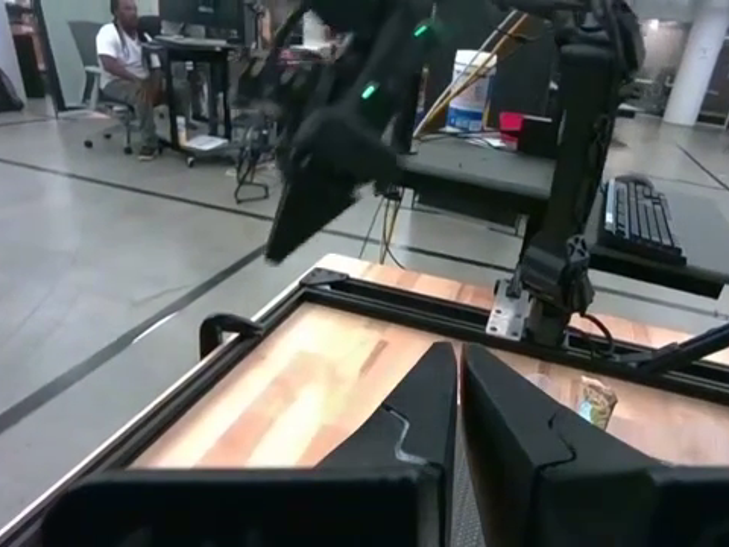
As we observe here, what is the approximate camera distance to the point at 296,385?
23.35 inches

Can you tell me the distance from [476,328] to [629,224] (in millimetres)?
450

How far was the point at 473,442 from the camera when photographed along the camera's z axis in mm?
86

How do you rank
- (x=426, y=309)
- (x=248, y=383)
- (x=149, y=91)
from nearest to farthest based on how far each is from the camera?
1. (x=248, y=383)
2. (x=426, y=309)
3. (x=149, y=91)

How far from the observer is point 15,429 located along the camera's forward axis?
1620mm

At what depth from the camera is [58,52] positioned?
4.30 meters

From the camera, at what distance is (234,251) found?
110.75 inches

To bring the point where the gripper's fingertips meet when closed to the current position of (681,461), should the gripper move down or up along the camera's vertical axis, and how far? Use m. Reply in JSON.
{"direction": "down", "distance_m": 0.187}

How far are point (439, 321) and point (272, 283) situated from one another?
74.80 inches

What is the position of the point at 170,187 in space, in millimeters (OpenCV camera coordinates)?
(-1357, -606, 3623)

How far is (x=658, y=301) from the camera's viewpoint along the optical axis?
249.4 cm

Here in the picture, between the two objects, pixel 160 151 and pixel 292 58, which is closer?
pixel 292 58

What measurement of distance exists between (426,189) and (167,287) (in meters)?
1.76

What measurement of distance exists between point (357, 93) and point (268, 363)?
388 mm

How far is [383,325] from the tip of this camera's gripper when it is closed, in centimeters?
61.4

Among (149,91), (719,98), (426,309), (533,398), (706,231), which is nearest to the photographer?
(533,398)

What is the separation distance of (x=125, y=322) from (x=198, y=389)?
1785mm

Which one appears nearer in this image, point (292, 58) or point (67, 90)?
point (292, 58)

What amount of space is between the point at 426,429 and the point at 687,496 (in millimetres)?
37

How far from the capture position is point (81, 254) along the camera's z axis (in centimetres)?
266.2

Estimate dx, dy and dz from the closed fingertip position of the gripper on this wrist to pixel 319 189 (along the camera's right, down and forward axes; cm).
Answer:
(-5.1, -7.8, 23.7)

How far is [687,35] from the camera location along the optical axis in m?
4.38

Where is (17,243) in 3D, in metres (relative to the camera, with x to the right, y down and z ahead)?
(-1.789, -0.152, 2.718)

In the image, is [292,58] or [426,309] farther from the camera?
[426,309]

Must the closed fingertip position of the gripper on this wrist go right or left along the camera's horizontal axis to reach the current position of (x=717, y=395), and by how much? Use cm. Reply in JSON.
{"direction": "right", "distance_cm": 43.9}

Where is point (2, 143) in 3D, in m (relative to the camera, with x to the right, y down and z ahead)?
(-2.896, -1.043, 4.235)

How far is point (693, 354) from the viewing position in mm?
581
